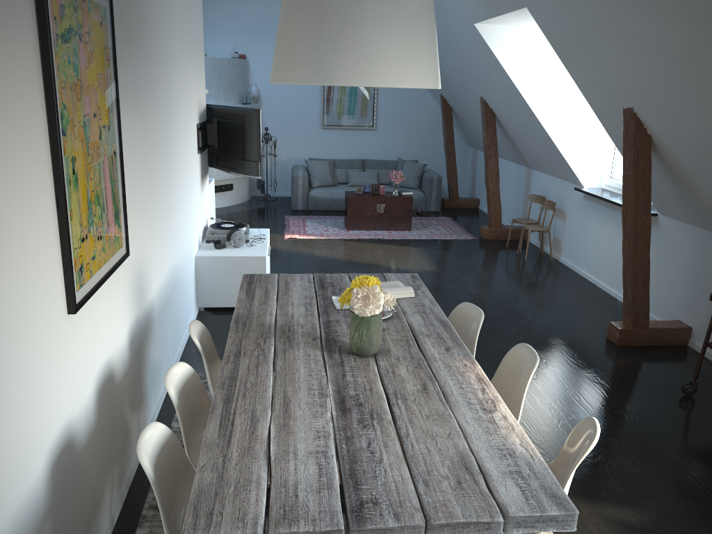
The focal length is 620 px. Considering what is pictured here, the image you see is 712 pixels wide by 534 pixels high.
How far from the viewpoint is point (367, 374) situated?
2.61 meters

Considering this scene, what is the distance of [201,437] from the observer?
270cm

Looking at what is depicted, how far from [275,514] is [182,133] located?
355cm

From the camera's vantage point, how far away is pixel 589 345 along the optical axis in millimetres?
4987

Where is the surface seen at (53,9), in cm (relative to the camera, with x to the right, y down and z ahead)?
(-99, -84, 202)

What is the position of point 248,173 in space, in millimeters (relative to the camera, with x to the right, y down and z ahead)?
(-995, -866, 5713)

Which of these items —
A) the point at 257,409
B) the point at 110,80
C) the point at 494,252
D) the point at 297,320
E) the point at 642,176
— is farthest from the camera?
the point at 494,252

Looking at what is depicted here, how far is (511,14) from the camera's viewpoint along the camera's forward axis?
5363 mm

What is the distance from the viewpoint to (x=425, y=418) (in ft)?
7.48

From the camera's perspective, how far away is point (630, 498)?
10.2 ft

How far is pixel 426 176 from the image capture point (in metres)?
10.0

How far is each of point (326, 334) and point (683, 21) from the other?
2493mm

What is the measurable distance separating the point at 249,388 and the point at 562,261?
5.72 m

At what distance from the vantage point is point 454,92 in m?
9.11

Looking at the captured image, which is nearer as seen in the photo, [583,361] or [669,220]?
[583,361]

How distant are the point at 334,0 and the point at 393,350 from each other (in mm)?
1512

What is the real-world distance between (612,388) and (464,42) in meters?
4.32

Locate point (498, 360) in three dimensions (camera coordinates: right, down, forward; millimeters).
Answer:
(1071, 705, 4646)

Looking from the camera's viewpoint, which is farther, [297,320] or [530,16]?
[530,16]

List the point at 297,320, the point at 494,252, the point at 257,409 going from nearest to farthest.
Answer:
the point at 257,409 < the point at 297,320 < the point at 494,252

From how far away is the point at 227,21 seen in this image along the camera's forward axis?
400 inches

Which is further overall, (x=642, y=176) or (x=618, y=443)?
(x=642, y=176)

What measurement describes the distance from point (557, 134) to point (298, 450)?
5.54 meters
